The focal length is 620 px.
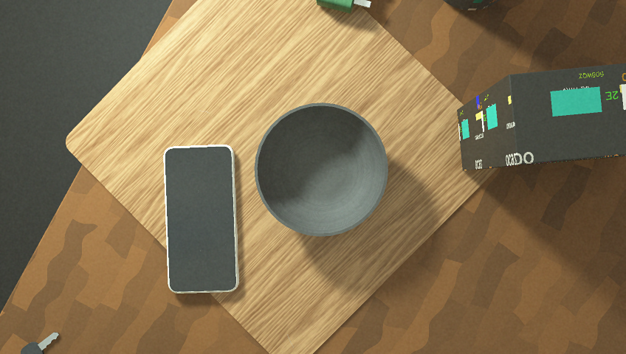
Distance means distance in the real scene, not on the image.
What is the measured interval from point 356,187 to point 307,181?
2.05 inches

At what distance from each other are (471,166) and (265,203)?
0.666 ft

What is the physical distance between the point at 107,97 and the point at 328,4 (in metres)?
0.25

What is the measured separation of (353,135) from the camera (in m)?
0.64

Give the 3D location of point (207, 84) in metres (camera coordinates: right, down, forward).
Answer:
(-0.112, -0.098, 0.660)

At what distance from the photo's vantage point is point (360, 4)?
0.64 meters

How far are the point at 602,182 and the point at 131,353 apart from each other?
524 millimetres

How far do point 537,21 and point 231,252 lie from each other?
1.302ft

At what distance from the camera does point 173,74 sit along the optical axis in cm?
66.2

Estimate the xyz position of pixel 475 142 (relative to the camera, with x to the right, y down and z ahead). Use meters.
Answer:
(0.148, -0.031, 0.568)

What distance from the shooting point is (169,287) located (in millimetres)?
654

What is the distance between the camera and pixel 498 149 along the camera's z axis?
18.97 inches

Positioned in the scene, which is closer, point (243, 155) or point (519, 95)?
point (519, 95)

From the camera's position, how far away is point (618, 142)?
0.43 meters

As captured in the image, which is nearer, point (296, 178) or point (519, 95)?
point (519, 95)

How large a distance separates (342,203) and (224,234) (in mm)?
127

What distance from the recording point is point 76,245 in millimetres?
669

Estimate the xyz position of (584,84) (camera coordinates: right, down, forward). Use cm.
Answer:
(18.8, -6.4, 43.0)

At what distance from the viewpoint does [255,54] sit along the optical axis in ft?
2.16

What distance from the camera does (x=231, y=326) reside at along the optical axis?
658 millimetres
